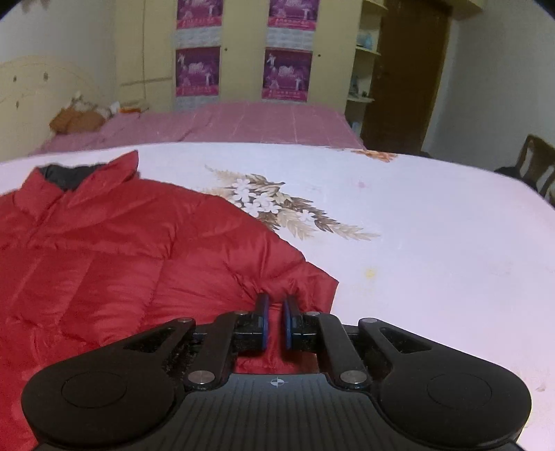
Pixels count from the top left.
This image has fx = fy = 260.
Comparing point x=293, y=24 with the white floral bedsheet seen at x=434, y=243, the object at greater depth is point x=293, y=24.
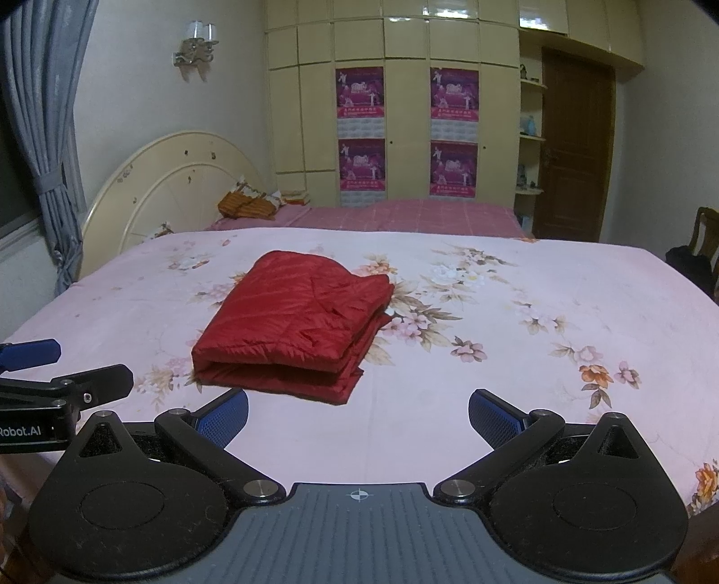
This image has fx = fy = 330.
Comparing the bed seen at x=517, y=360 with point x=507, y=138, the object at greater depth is point x=507, y=138.
